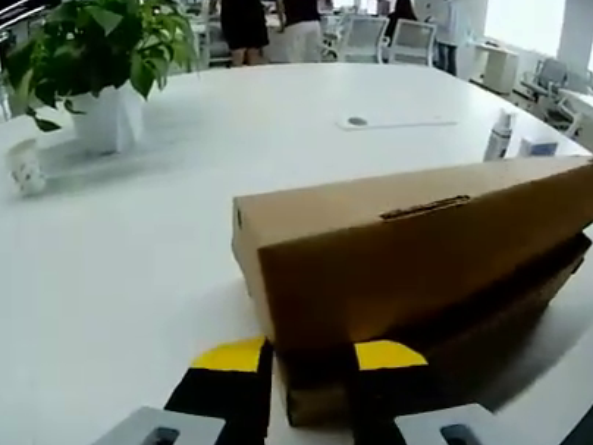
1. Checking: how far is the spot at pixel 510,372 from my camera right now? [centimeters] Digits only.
20.0
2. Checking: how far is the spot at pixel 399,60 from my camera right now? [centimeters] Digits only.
272.6
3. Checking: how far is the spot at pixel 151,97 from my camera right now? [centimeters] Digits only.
74.8
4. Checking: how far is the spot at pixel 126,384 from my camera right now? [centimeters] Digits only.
19.9
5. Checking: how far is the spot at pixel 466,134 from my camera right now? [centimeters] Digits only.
57.8
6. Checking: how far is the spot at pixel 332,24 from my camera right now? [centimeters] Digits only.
317.4
